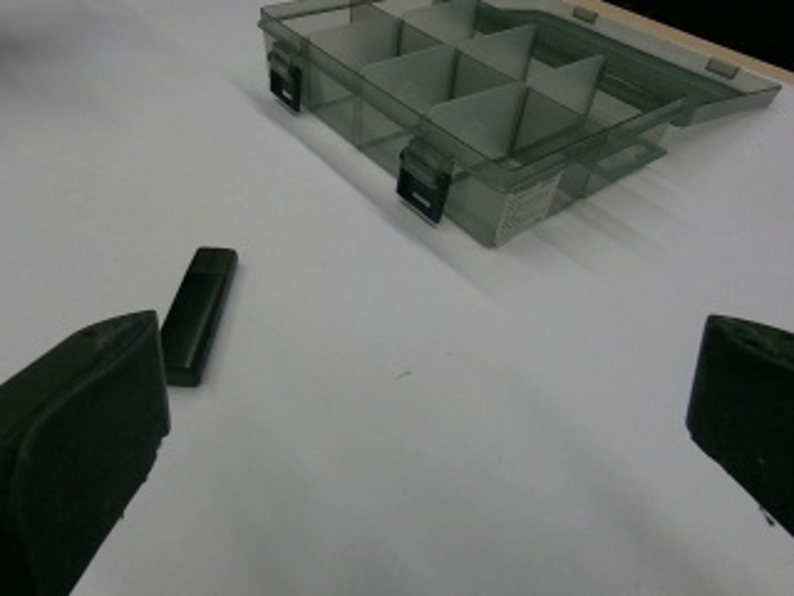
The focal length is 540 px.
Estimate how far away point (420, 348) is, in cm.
19.6
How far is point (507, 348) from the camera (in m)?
0.20
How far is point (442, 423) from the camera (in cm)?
17.5
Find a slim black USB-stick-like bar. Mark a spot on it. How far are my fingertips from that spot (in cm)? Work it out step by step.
Where the fingertips would meet: at (423, 328), depth ≈ 11.2 cm
Slim black USB-stick-like bar: at (189, 326), depth ≈ 18.3 cm
Ahead = object depth − fingertip depth = 18.3 − 11.2 = 7.1 cm
Right of the fingertips ≈ -7.4 cm
Down from the fingertips ≈ 0.3 cm
Total distance = √(ahead² + right² + down²) = √(7.1² + (-7.4)² + 0.3²) = 10.3 cm
